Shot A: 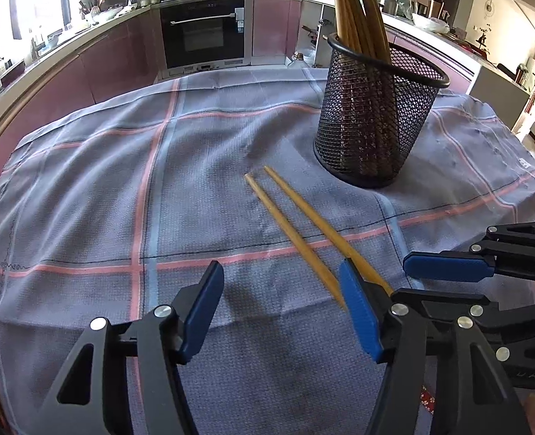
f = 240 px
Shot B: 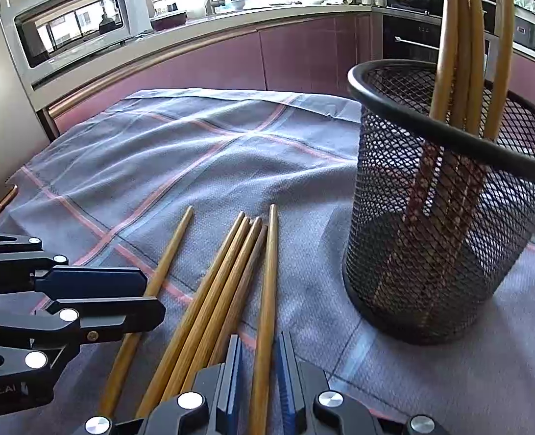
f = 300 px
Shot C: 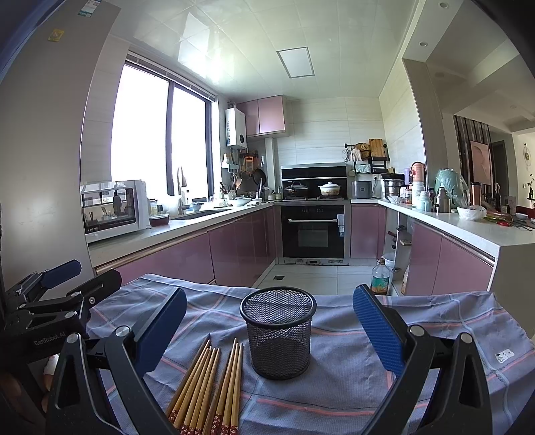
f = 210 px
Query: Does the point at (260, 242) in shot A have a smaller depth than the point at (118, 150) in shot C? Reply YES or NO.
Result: YES
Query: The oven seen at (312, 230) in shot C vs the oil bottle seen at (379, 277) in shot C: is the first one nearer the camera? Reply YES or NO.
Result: NO
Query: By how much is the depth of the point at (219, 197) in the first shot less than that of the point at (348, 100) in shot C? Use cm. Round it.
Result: 218 centimeters
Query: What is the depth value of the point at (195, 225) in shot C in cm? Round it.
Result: 105 centimeters
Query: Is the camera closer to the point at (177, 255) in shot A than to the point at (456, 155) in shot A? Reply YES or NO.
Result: YES
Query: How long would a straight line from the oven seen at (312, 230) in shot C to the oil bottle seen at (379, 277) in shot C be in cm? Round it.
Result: 103 centimeters
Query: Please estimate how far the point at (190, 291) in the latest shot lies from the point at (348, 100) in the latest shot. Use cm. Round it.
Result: 307 centimeters
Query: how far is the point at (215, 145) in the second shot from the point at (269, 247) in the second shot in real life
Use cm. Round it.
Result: 13 centimeters
